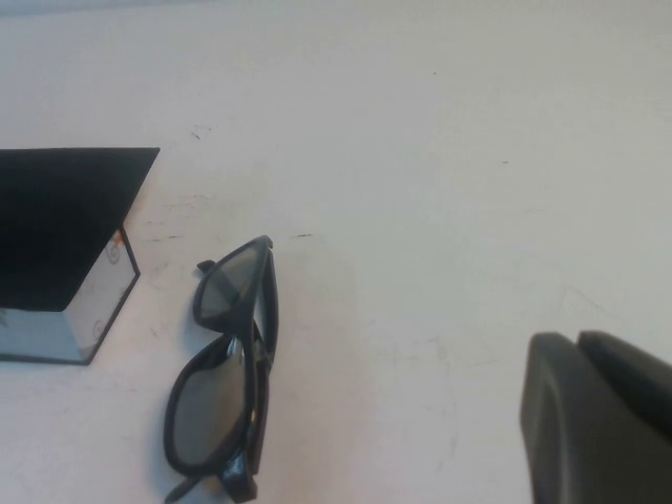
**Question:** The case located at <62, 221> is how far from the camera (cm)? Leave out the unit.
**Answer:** 33.2

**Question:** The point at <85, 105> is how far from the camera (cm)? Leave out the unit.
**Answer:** 51.8

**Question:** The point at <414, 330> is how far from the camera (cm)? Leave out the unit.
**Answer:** 31.2

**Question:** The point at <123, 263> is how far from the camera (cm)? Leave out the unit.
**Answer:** 34.0

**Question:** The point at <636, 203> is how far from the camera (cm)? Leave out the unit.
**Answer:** 38.0

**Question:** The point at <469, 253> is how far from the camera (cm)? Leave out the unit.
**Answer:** 35.4

